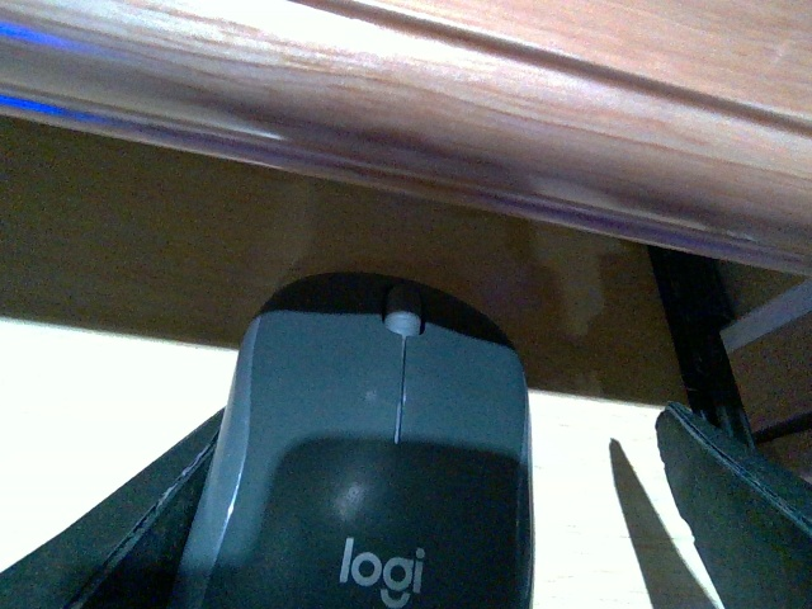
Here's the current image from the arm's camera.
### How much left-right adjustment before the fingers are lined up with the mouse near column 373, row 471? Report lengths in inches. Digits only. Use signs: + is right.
-0.5

